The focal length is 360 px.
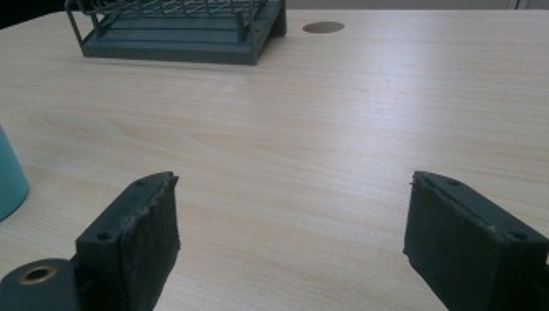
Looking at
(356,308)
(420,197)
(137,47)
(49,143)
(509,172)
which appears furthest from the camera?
(137,47)

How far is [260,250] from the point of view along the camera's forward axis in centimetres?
17.1

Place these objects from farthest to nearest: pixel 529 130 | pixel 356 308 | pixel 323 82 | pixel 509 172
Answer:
1. pixel 323 82
2. pixel 529 130
3. pixel 509 172
4. pixel 356 308

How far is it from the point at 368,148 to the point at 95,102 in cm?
24.0

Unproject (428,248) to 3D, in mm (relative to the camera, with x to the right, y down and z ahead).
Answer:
(38, 23, 90)

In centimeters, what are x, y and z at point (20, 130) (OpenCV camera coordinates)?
(-20.7, -2.0, 28.5)

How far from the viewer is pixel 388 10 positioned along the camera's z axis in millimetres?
467

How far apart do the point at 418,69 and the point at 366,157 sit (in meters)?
0.142

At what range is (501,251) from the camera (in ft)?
0.221

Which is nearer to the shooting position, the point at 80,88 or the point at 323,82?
the point at 323,82

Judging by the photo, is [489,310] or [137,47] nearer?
[489,310]

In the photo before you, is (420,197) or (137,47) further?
(137,47)

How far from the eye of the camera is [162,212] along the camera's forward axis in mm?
82

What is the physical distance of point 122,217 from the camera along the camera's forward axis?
70 mm

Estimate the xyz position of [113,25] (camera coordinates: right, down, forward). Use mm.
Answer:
(-195, -157, 434)

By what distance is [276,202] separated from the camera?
19.7cm

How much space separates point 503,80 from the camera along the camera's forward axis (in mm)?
293

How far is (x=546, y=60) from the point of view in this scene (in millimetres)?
316

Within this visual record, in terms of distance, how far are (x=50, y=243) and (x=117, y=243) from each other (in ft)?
0.498

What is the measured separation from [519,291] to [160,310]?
12.8cm

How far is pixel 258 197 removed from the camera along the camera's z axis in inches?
7.93

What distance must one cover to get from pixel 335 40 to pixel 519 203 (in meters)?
0.264

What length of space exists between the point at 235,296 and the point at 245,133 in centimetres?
12.9
